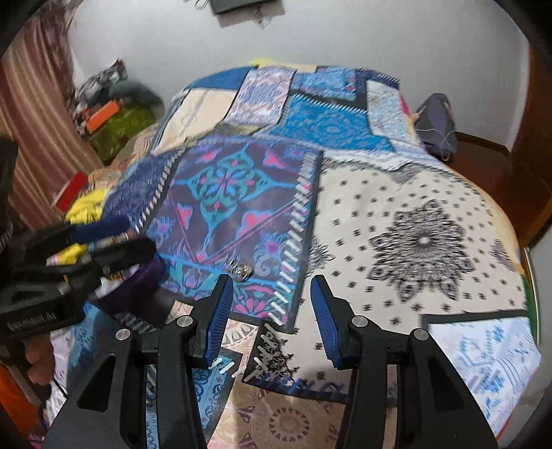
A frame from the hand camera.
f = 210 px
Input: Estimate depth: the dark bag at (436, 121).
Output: Approximately 84.4 cm.
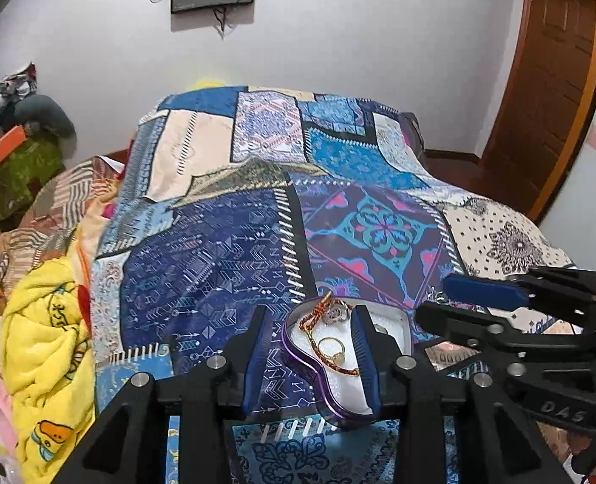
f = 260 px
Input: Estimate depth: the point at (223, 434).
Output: Approximately 5.1 cm.
